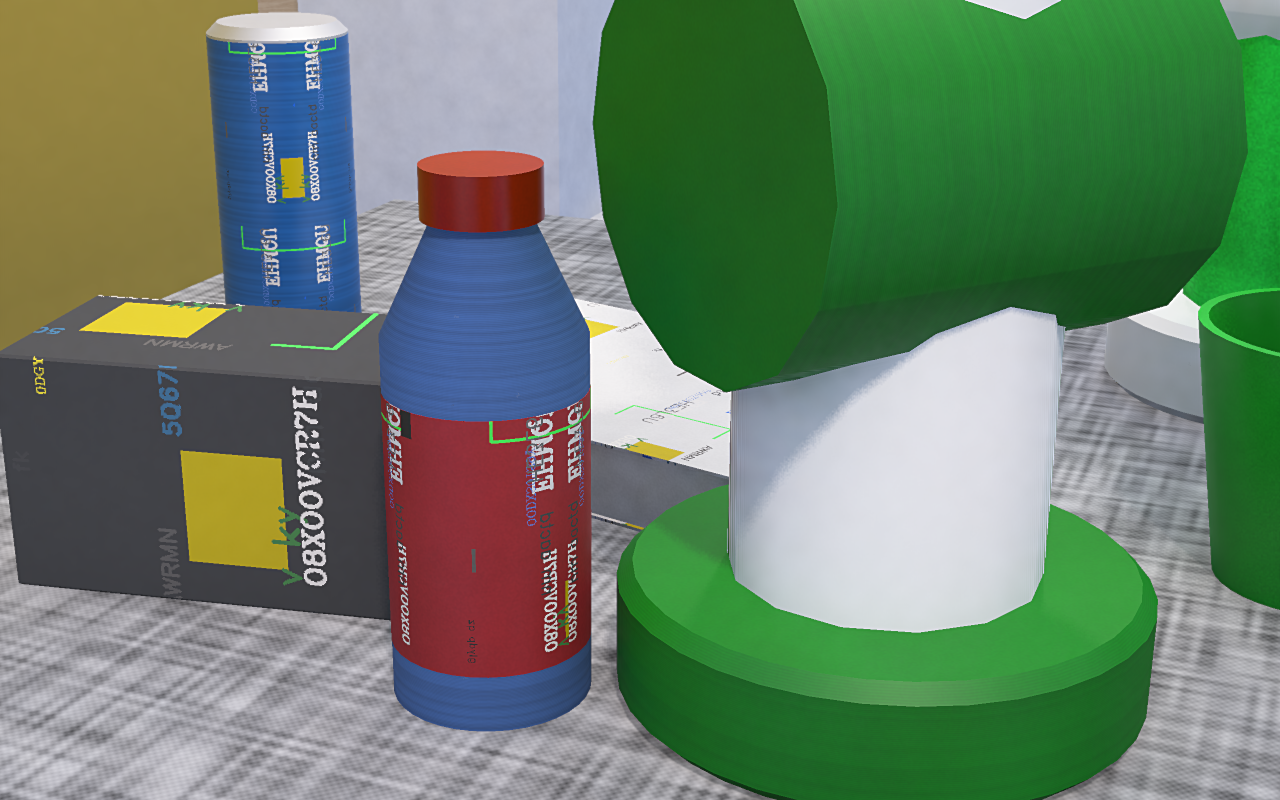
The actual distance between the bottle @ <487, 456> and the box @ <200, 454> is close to 5 in.
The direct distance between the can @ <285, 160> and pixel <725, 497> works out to 10 in.
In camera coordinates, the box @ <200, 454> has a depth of 20 in.
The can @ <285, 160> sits 27 in from the camera.
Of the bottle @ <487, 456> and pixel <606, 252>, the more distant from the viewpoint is pixel <606, 252>.
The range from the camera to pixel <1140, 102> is 15 in.
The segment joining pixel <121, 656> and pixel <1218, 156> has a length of 12 in.
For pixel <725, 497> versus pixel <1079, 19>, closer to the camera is pixel <1079, 19>.
